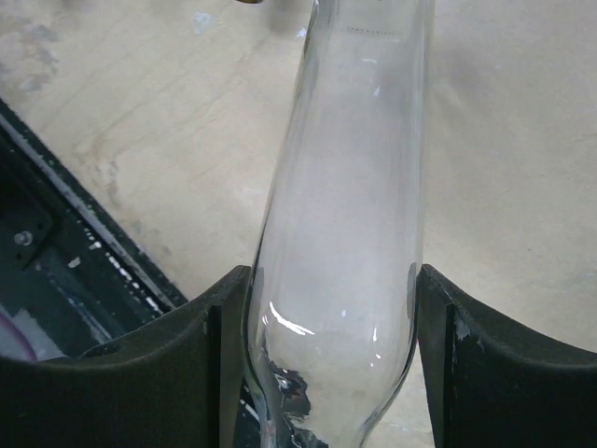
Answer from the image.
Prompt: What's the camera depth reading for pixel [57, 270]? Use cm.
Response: 39.6 cm

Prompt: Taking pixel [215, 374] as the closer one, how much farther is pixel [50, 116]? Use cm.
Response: 29.1 cm

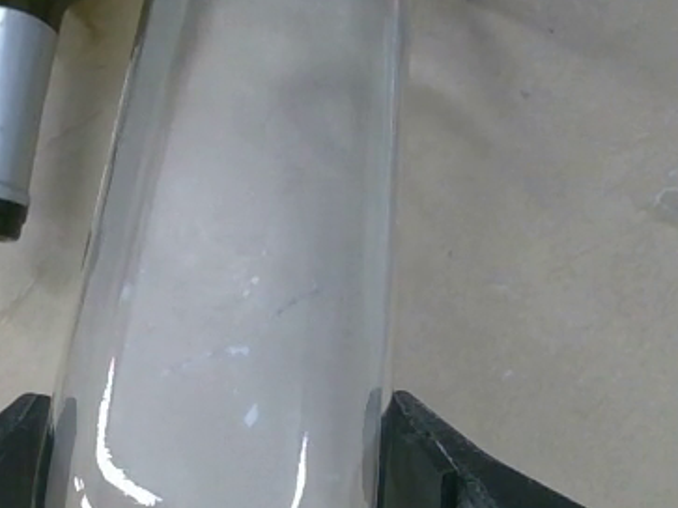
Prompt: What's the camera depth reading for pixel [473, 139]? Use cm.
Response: 27.7 cm

